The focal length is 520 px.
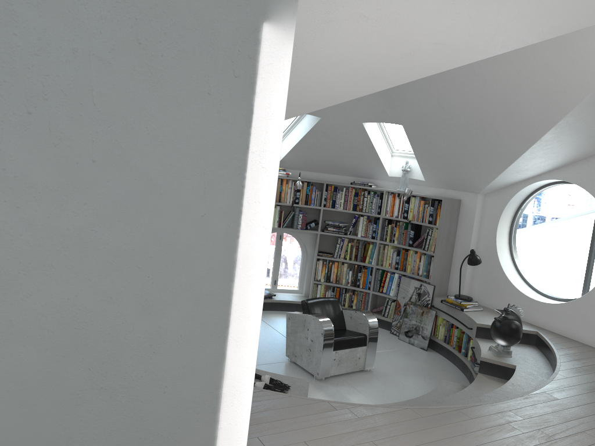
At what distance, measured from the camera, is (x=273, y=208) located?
2.38m

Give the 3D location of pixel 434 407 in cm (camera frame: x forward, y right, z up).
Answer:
(367, 98, -143)

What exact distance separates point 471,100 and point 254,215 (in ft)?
11.9

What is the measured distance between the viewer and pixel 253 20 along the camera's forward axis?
2.21 m

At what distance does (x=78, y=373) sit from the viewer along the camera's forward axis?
2.05m

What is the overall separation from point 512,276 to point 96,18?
611 cm

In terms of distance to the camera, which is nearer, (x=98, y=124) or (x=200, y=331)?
(x=98, y=124)

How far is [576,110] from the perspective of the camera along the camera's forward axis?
14.6 feet

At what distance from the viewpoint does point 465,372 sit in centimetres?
620

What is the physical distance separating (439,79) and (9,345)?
4.52m

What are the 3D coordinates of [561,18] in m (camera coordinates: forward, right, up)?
(3.08, 1.58, 1.13)

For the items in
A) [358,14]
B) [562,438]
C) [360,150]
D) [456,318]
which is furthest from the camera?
[360,150]

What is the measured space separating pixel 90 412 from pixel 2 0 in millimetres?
1582

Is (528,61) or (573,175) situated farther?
(573,175)

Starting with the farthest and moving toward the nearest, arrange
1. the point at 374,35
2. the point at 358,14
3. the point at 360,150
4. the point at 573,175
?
1. the point at 360,150
2. the point at 573,175
3. the point at 374,35
4. the point at 358,14

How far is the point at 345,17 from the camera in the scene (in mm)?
2867

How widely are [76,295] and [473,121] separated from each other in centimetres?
460

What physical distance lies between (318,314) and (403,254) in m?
2.27

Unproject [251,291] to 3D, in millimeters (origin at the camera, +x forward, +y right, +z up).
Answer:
(2385, -214, -390)

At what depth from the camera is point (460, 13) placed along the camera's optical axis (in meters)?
2.93

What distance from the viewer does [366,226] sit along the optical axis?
25.6ft

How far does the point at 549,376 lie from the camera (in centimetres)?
505
